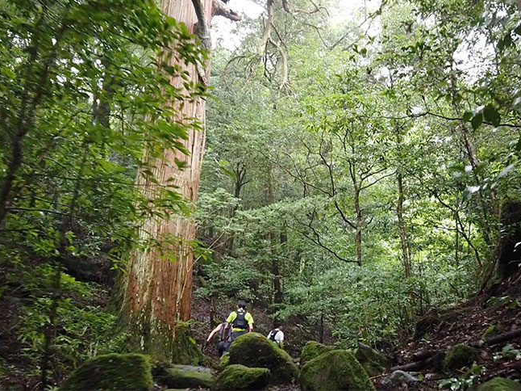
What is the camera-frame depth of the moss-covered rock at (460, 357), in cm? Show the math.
Opposite edges: (442, 363), (478, 352)
Physical size across the line of sight: about 38.4 cm
Size in the image = sqrt((478 - 442)^2 + (363 - 352)^2) = 38 px
Focal length: about 370 px
Distance = focal length * physical size / size in the image = 370 * 38.4 / 38 = 373.9 cm
